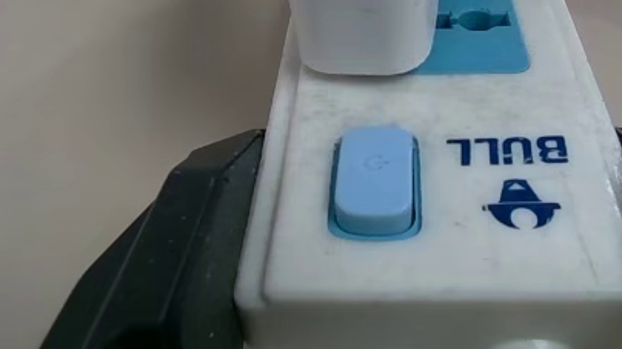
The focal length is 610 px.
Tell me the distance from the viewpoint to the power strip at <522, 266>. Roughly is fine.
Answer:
8 cm
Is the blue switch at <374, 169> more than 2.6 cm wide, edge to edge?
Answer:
no
